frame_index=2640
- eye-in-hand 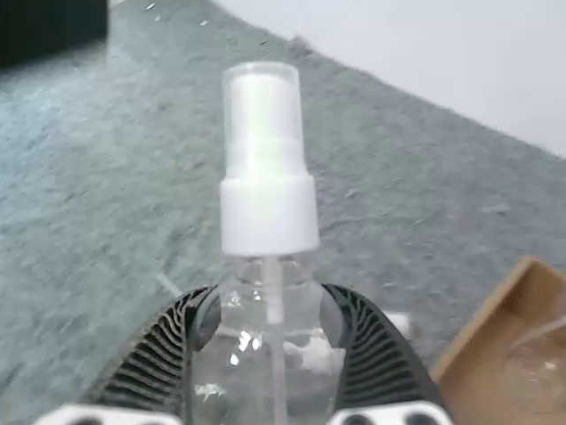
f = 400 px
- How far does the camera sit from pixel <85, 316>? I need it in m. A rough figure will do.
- 0.30 m.
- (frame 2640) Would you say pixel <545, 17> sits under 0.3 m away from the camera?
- Nope.
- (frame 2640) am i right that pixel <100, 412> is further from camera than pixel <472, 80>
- Nope.
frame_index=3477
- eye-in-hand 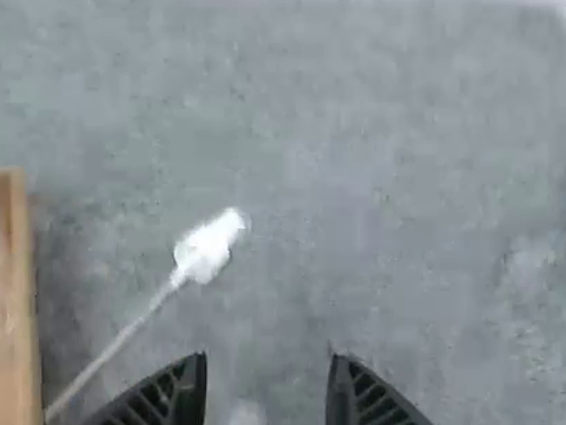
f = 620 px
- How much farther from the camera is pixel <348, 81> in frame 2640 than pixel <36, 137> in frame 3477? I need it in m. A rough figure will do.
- 0.22 m.
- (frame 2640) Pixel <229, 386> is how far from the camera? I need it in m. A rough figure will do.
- 0.10 m.
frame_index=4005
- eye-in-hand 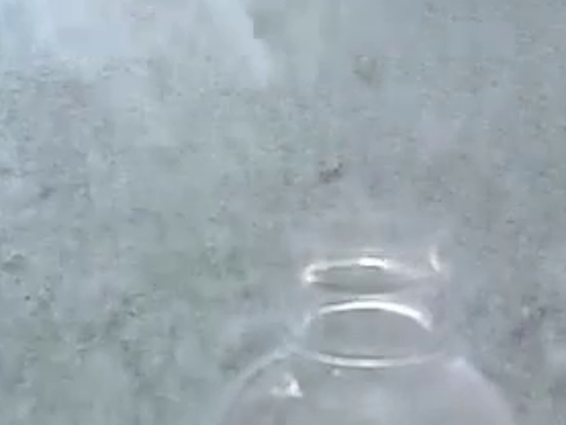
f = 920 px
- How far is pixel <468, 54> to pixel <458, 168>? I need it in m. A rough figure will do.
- 0.07 m.
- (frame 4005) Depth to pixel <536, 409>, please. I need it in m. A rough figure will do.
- 0.28 m.
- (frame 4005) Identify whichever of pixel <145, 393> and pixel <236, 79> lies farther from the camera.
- Pixel <236, 79>.
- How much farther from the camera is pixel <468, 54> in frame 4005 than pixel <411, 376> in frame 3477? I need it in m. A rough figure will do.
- 0.11 m.
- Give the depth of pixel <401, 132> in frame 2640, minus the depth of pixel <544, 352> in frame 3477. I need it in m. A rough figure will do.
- 0.19 m.
